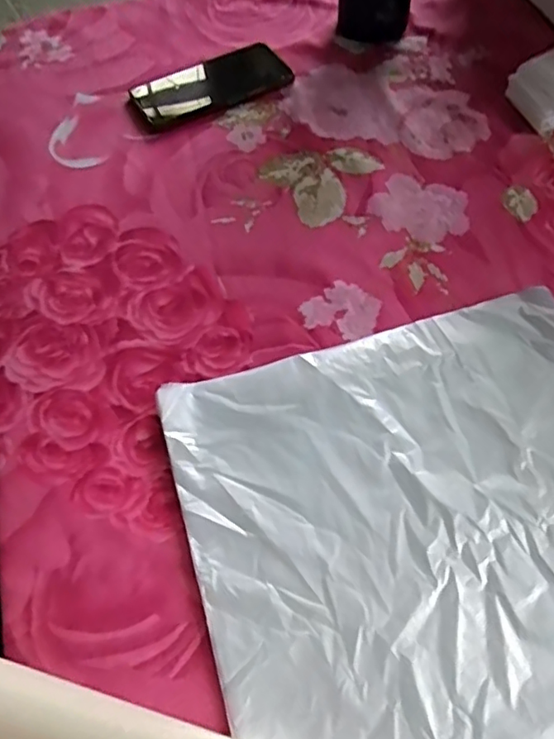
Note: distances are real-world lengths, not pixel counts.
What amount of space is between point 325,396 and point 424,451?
78 mm

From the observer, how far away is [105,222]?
524mm

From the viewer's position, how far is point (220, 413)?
1.369 feet

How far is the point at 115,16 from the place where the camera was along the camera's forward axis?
66.8cm

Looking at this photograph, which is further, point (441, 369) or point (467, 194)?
point (467, 194)

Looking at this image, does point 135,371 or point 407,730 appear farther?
point 135,371

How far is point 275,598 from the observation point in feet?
1.163

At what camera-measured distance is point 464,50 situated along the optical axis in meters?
0.614

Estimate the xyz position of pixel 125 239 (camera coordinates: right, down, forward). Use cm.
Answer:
(-13.4, -11.5, 51.6)

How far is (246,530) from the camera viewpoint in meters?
0.375

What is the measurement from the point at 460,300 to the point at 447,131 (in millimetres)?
200

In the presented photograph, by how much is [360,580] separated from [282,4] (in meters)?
0.647

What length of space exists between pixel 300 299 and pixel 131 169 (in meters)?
0.227

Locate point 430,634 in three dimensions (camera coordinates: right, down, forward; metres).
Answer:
(0.089, 0.153, 0.338)

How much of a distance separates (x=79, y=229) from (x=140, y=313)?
0.116 m

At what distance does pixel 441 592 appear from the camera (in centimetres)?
34.9

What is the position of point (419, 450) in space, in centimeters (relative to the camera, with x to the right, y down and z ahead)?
(9.6, 5.5, 39.5)

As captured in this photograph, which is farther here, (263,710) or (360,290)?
(360,290)

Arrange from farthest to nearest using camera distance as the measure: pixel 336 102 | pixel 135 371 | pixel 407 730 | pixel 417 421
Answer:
1. pixel 336 102
2. pixel 135 371
3. pixel 417 421
4. pixel 407 730

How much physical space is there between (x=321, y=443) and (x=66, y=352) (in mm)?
213

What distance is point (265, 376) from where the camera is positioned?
0.429 m

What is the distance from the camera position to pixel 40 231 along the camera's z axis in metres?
0.527

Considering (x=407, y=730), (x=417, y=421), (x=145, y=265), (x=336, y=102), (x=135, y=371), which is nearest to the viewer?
(x=407, y=730)
